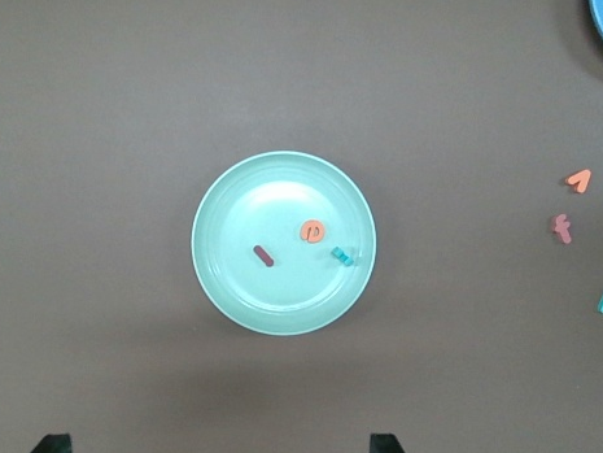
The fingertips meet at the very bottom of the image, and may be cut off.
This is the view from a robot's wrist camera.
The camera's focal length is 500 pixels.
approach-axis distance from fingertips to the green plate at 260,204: 39.5 centimetres.
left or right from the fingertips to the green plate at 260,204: Right.
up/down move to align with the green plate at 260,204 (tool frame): 8.3 centimetres up.
